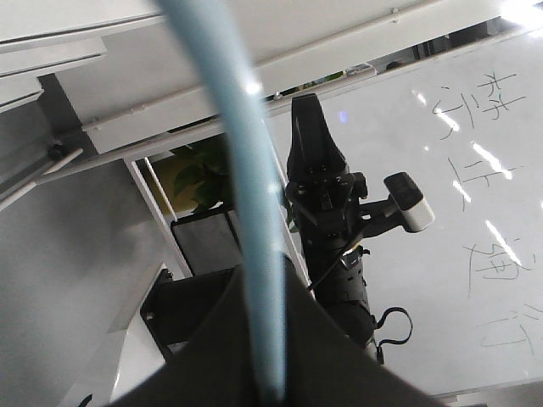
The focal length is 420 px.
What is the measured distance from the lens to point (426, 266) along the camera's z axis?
1151 millimetres

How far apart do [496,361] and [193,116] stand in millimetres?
1140

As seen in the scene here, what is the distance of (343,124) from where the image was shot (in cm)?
104.5

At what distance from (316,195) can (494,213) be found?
88.7cm

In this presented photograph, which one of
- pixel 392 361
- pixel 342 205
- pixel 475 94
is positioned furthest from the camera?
pixel 392 361

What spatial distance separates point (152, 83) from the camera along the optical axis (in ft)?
3.87

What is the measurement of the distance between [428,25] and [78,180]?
1.15 m

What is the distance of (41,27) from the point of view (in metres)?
0.39

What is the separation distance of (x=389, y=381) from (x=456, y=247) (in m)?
1.18

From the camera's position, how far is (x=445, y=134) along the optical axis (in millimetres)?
1035

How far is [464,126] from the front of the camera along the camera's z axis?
1026mm

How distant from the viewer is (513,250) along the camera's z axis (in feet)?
3.65

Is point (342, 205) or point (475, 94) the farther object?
point (475, 94)

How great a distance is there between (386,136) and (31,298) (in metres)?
1.00

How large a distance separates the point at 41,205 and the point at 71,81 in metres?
0.36

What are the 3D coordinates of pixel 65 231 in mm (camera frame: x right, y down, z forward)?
(-578, 143, 1260)

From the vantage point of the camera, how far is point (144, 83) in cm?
117.8

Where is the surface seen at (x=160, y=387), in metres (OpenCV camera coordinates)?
(-0.014, 0.030, 0.062)

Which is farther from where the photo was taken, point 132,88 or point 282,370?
point 132,88

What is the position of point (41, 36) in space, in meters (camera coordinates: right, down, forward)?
(-0.200, -0.135, 0.389)

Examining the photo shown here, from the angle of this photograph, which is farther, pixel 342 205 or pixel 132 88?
pixel 132 88

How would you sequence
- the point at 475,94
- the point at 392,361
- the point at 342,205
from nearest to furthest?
the point at 342,205
the point at 475,94
the point at 392,361

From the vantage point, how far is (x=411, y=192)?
0.40 meters
